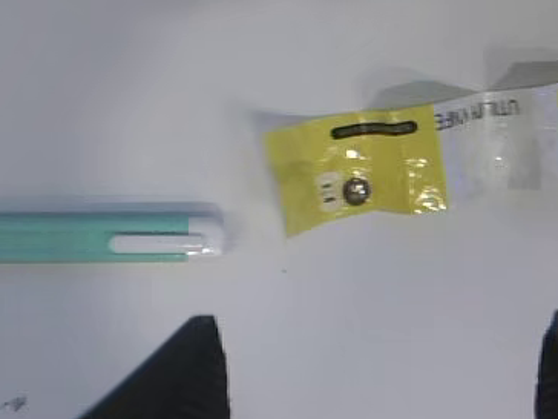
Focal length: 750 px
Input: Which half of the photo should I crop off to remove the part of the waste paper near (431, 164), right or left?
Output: right
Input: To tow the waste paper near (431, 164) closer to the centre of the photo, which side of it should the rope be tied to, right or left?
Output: left
